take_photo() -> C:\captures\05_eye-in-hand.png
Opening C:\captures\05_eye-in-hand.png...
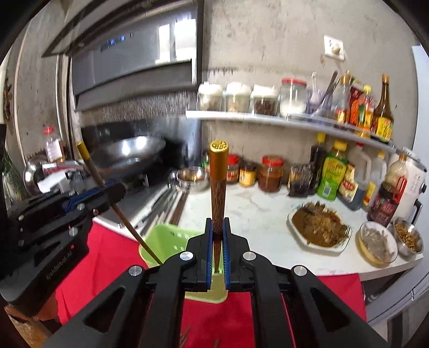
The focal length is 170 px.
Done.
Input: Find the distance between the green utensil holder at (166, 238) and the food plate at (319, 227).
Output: around 41.1 cm
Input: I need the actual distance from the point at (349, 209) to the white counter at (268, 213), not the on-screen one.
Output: around 36.8 cm
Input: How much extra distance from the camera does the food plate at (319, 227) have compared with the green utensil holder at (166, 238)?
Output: around 11.2 cm
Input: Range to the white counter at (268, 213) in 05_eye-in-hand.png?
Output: around 51.5 cm
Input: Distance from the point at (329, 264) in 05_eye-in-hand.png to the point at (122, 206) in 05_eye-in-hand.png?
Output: around 66.9 cm
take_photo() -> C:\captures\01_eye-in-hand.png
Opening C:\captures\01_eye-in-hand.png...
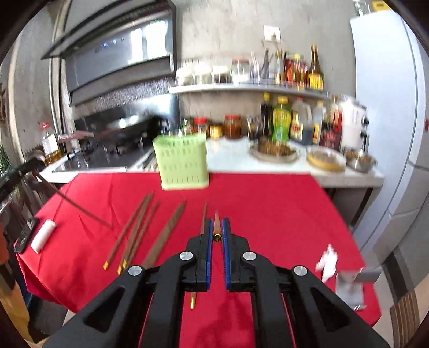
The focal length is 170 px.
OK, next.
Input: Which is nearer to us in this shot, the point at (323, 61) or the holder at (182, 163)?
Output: the holder at (182, 163)
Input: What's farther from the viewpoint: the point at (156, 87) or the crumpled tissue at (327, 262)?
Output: the point at (156, 87)
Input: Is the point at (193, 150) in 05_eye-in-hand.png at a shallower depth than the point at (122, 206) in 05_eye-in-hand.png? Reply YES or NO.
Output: NO
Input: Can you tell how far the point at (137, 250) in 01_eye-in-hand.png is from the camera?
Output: around 28.0 cm
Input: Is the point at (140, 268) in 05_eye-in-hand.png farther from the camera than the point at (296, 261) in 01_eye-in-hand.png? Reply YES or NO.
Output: NO
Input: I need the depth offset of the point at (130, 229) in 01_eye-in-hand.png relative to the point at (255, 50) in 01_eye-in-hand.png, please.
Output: around -30.9 cm
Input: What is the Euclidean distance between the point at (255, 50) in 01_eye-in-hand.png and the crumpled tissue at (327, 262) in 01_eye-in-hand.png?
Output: around 93.2 cm
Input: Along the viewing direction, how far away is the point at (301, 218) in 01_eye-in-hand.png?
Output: around 33.9 cm
